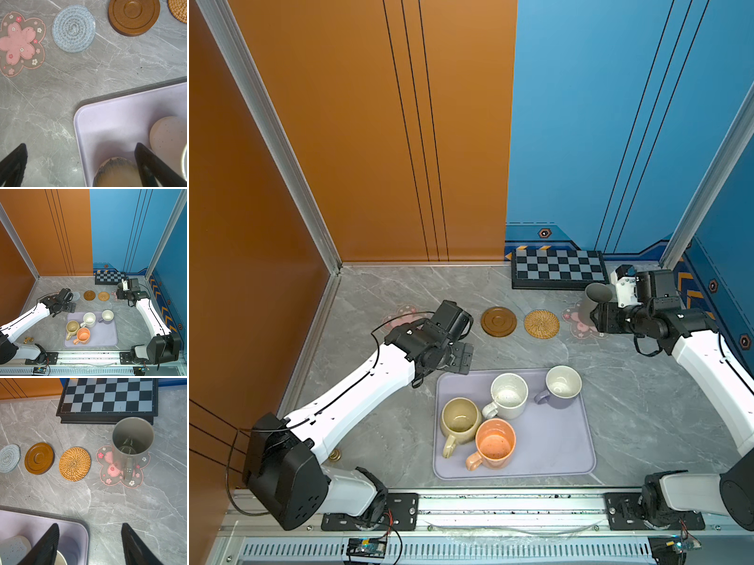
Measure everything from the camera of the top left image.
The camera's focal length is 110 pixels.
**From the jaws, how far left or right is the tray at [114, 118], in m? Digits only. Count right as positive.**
0.076

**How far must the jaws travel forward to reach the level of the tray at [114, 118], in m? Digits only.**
0.123

